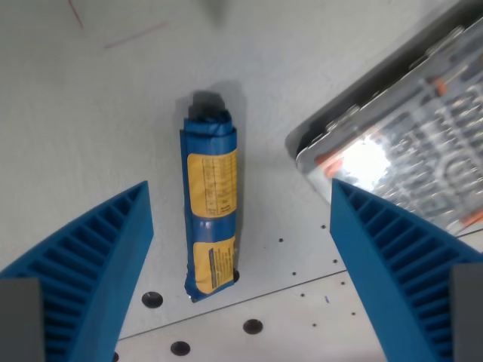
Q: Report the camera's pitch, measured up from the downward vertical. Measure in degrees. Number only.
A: 26
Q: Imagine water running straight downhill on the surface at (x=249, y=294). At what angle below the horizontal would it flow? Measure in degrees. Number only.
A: 0
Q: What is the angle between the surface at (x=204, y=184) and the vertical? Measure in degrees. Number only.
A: 74
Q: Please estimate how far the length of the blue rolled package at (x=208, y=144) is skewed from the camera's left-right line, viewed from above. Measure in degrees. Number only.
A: 89
